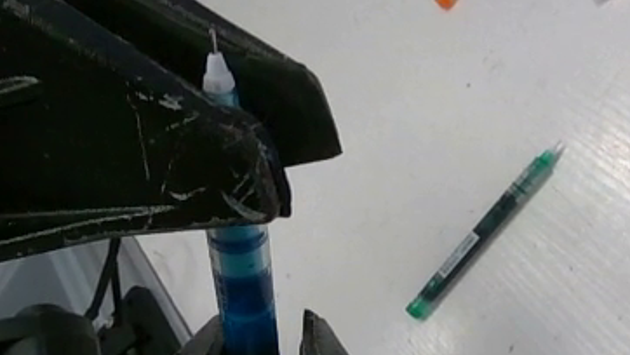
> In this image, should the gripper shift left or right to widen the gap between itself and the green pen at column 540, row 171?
left
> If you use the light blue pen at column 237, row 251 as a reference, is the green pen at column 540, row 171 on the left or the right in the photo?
right
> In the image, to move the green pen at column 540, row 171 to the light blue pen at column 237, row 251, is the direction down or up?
down
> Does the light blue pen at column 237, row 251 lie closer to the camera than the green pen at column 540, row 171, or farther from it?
closer
